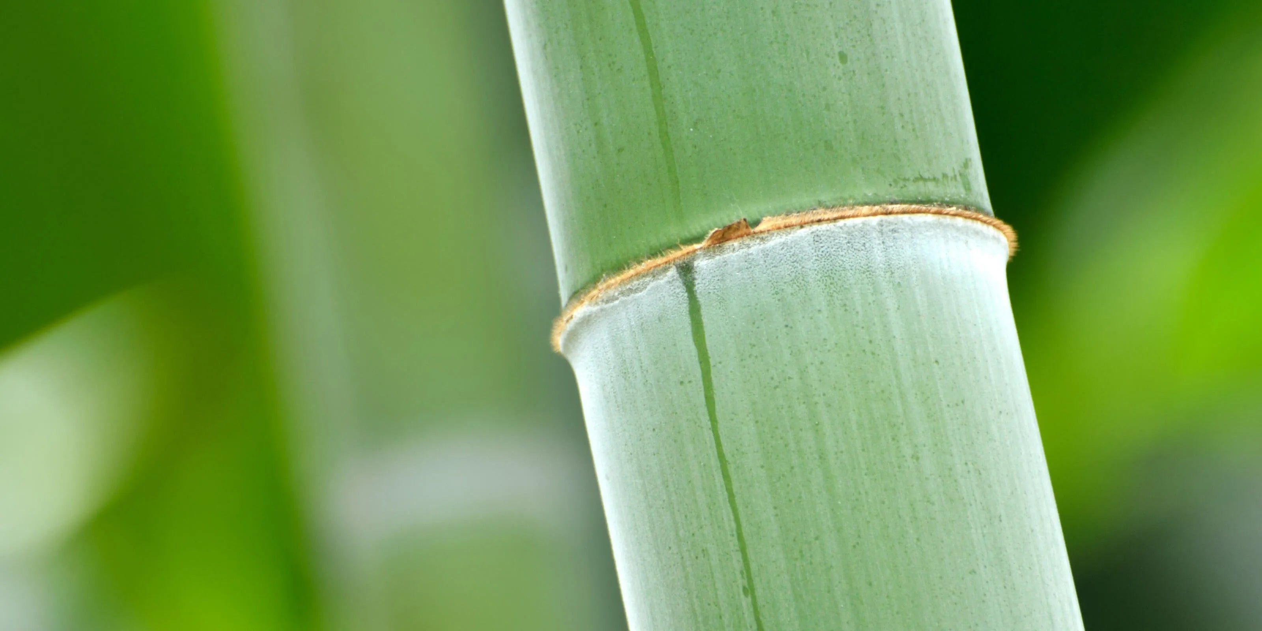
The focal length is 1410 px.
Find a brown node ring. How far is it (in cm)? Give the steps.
Location: (756, 230)
Opposite edges: (555, 321), (1010, 226)
Size in the image = sqrt((1010 - 555)^2 + (321 - 226)^2) = 465 px
Actual size: about 8.0 cm
Distance from the camera = focal length * actual size / size in the image = 1410 * 8.0 / 465 = 24.3 cm
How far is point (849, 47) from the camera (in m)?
0.248
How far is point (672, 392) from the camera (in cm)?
24.9
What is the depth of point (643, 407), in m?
0.255
